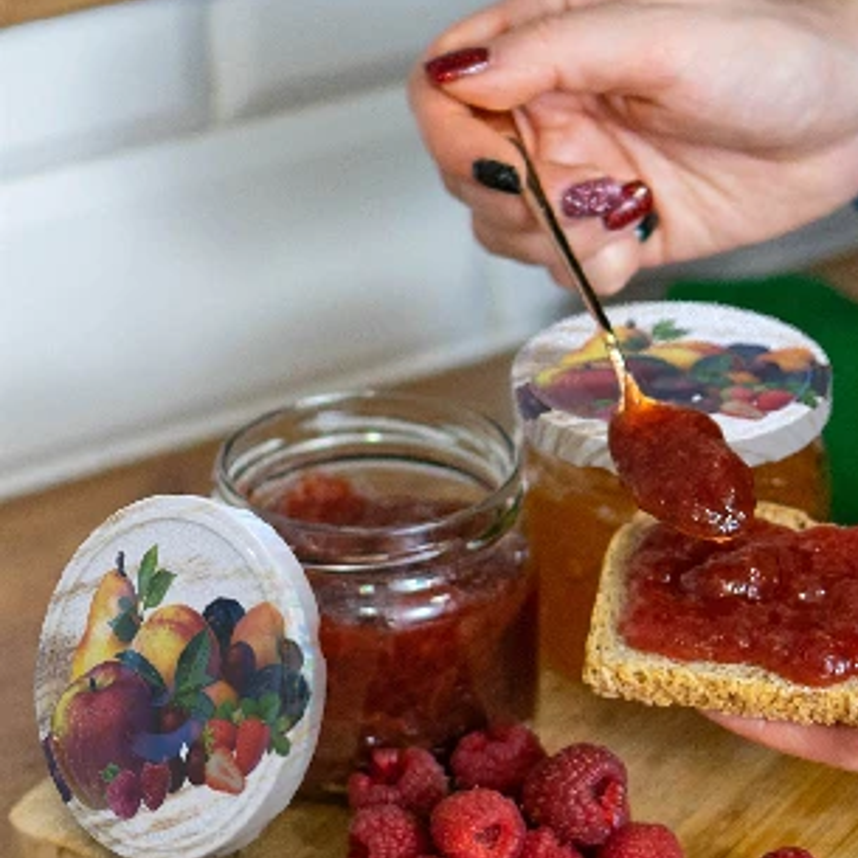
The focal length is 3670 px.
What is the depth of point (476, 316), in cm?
115.7
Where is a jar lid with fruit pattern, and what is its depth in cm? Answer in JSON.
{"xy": [178, 679], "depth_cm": 83.4}
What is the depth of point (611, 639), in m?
0.88
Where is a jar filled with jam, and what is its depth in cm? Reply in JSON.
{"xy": [398, 566], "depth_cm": 87.6}
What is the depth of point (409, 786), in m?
0.87
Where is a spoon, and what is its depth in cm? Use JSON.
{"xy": [639, 423], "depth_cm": 90.1}
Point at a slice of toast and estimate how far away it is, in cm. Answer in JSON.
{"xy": [752, 679], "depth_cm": 86.7}
